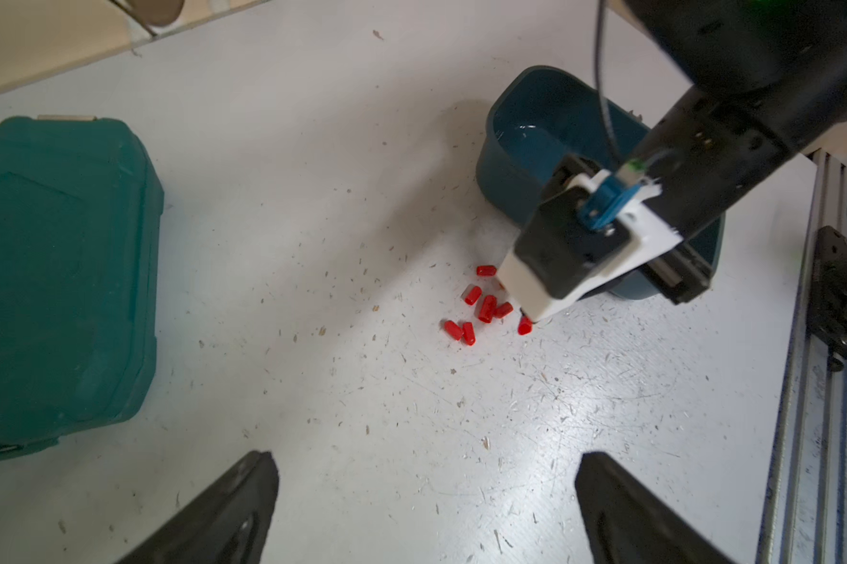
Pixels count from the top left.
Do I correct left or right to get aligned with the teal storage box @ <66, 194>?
left
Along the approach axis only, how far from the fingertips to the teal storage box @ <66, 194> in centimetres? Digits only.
13.2
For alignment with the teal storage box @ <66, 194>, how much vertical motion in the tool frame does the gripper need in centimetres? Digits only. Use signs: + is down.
-4.6
